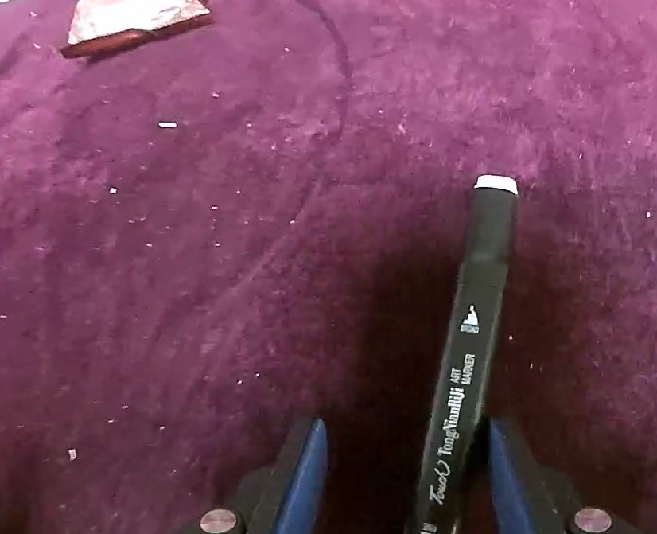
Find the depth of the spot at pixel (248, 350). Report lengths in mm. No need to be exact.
146 mm.
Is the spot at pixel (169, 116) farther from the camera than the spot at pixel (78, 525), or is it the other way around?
The spot at pixel (169, 116).
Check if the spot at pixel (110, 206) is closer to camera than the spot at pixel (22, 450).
No.
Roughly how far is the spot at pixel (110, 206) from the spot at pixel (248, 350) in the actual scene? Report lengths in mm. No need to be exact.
92 mm.
